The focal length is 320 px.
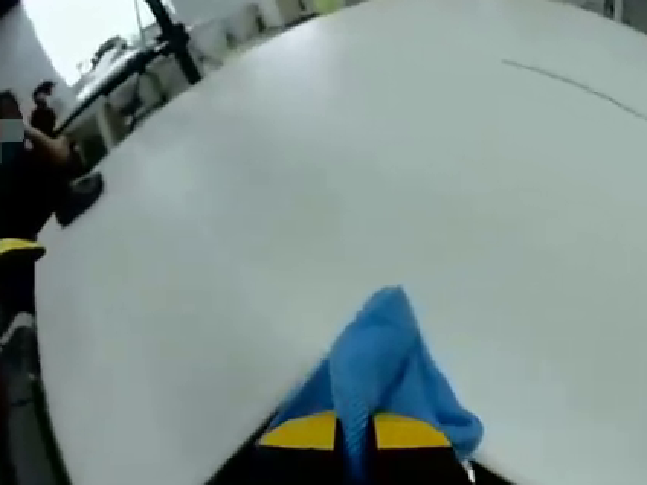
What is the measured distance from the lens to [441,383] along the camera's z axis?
0.352 ft

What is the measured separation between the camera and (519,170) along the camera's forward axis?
18.8 centimetres

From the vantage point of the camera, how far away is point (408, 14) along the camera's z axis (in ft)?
1.581

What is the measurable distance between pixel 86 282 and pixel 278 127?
0.793 ft

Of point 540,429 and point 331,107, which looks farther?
point 331,107

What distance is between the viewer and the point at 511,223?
16.5 centimetres

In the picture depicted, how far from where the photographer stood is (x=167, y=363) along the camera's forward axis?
6.72 inches

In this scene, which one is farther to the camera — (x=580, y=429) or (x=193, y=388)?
(x=193, y=388)

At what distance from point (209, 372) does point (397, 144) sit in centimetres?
20.3

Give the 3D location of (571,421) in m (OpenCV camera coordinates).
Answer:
(0.110, 0.078, 0.094)

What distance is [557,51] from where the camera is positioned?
0.299 metres

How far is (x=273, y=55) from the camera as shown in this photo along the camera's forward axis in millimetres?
472

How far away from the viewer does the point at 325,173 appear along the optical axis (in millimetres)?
232

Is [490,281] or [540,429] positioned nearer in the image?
[540,429]

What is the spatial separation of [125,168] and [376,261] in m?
0.375

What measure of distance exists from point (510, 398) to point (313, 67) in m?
0.414

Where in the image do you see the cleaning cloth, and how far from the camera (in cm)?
[391,369], 11.0 cm

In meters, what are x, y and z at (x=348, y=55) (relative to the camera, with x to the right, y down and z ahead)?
(0.031, -0.254, 0.382)
